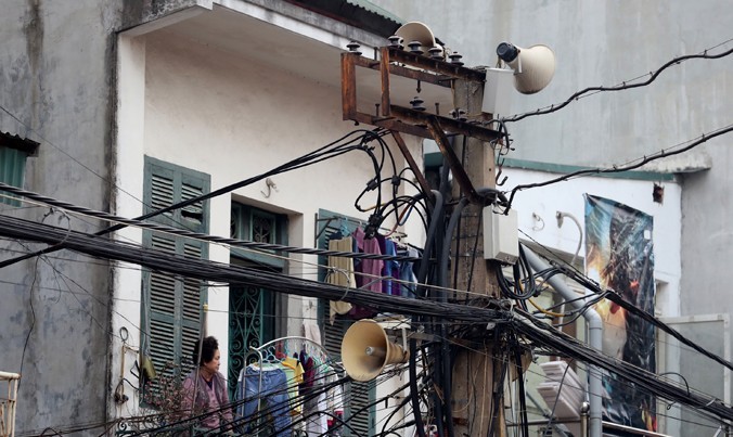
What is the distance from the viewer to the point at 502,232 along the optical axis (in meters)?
14.7

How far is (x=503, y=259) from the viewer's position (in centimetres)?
1473

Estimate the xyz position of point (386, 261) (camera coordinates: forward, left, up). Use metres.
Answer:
(18.70, -0.22, -0.47)

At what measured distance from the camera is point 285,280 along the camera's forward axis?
13.3 m

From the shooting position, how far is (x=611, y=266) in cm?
2425

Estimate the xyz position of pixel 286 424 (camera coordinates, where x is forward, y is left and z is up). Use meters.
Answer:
(16.61, 0.76, -1.97)

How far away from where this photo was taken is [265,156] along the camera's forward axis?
18.6 m

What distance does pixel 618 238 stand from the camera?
80.3ft

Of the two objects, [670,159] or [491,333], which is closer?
[491,333]

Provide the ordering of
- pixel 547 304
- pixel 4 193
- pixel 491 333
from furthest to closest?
pixel 547 304 > pixel 4 193 > pixel 491 333

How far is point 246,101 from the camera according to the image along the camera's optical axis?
1852 centimetres

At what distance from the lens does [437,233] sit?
14812 mm

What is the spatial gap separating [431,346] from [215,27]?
475cm

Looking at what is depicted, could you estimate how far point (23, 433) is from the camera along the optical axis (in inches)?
639

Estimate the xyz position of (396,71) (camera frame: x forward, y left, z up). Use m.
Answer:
(14.73, -0.25, 1.25)

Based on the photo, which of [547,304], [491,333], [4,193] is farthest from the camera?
[547,304]

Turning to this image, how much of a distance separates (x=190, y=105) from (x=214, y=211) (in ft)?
3.69

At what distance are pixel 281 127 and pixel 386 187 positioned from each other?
1905mm

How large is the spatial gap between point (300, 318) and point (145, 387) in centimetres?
199

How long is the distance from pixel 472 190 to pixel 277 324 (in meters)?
4.63

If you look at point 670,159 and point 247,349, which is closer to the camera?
point 247,349

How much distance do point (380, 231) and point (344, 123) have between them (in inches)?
51.2

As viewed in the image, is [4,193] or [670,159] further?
[670,159]
